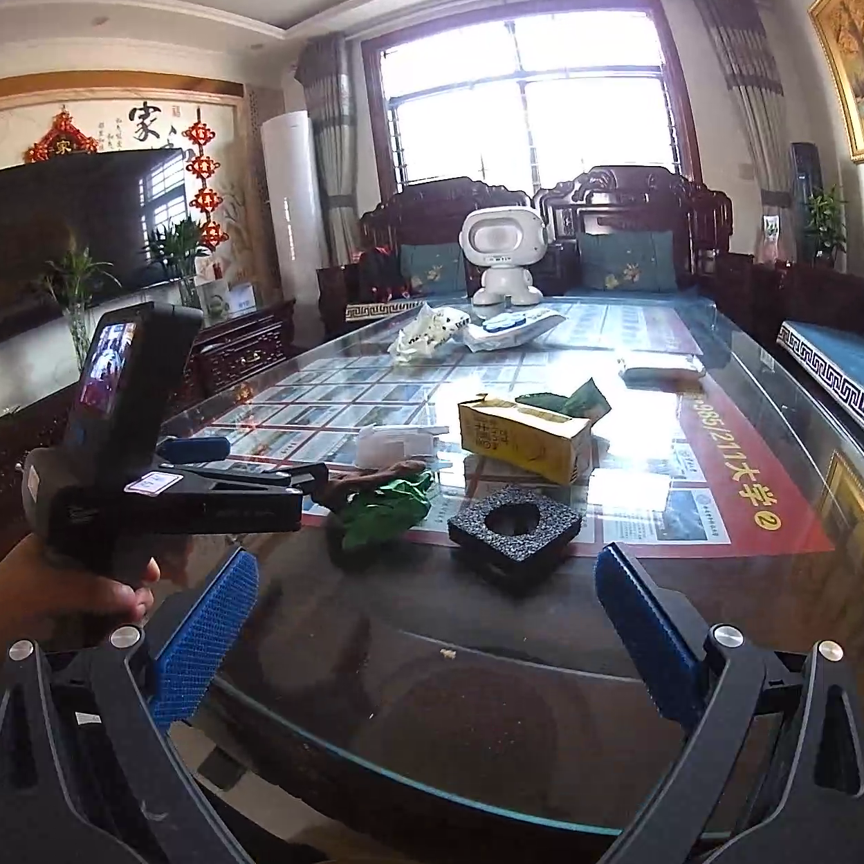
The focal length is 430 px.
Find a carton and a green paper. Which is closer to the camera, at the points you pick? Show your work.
Carton: at (526, 436), depth ~ 34.2 cm
Green paper: at (387, 510), depth ~ 28.5 cm
Comparison: 28.5 < 34.2
Closer: green paper
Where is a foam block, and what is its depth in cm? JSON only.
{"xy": [515, 526], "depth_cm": 28.1}
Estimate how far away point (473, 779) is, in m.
0.134
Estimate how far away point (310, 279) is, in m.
2.505
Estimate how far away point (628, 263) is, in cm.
183.8
